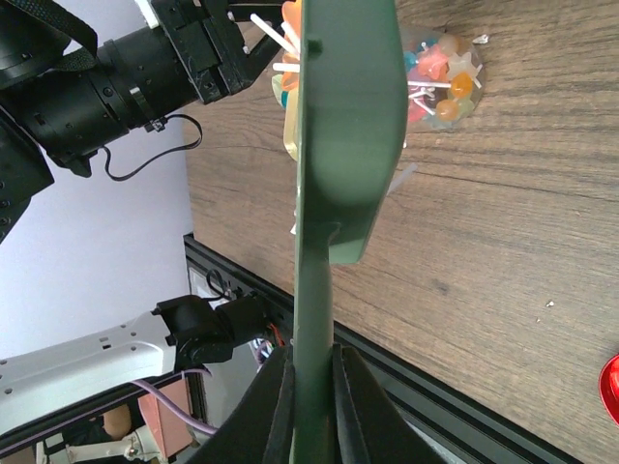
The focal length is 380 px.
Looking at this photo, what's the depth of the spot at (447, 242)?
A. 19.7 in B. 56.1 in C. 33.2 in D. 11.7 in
D
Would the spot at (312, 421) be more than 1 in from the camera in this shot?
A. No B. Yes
B
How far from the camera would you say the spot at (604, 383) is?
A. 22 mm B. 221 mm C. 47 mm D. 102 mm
B
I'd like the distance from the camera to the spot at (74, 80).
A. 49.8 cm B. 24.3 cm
B
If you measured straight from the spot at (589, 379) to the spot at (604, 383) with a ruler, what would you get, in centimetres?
1.5 cm
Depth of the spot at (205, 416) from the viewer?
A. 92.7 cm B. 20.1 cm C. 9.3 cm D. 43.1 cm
A
